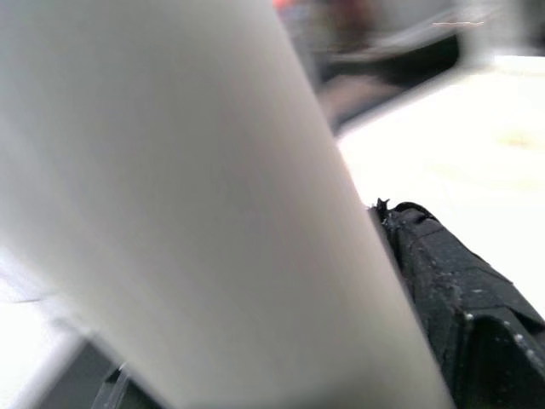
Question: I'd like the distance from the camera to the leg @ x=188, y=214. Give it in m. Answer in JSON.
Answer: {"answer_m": 0.050}

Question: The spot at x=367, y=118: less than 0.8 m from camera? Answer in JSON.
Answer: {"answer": true}

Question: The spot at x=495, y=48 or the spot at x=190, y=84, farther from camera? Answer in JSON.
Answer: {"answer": "spot at x=495, y=48"}

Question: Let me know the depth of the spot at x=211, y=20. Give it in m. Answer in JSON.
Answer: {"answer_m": 0.045}

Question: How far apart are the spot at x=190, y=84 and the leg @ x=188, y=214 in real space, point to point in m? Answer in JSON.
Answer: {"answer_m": 0.018}

